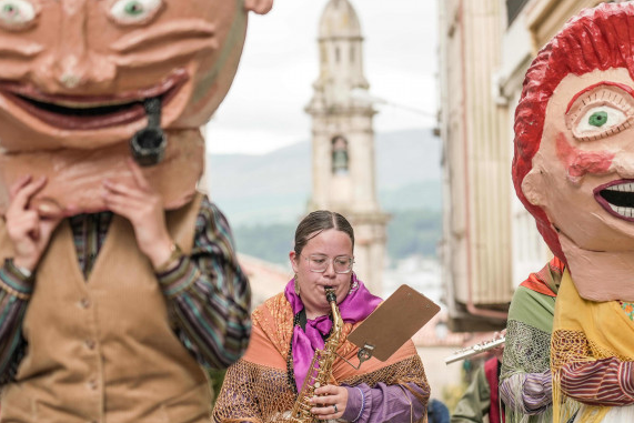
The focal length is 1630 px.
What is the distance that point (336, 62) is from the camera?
74176 mm

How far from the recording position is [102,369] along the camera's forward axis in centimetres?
434

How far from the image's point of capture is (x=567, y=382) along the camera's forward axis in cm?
570

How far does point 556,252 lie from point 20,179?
2.42 meters

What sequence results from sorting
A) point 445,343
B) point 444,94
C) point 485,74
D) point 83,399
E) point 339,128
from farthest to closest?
point 339,128
point 445,343
point 444,94
point 485,74
point 83,399

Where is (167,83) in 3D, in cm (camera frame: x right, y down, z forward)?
(-40, -34, 436)

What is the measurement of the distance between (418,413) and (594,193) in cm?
140

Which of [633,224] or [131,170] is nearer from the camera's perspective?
[131,170]

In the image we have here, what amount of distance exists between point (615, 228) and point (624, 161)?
0.25 meters

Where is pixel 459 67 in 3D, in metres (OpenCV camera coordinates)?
(2.26, -2.30, 25.85)

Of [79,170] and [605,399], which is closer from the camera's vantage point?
[79,170]

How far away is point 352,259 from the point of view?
21.7 ft

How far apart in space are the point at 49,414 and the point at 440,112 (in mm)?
28868

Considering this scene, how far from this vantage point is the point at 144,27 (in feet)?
14.0

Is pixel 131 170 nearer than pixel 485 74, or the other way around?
pixel 131 170

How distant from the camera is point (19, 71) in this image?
4.27 m

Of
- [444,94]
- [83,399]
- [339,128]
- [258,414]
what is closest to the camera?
[83,399]

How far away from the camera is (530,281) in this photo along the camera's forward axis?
629 cm

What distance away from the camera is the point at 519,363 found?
6.16 metres

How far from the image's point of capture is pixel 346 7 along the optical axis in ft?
251

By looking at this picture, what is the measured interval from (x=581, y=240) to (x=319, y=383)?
1208 mm

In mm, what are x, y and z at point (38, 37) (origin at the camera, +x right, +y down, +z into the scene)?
(-720, -450, 4248)

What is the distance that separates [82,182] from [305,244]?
2.30 meters
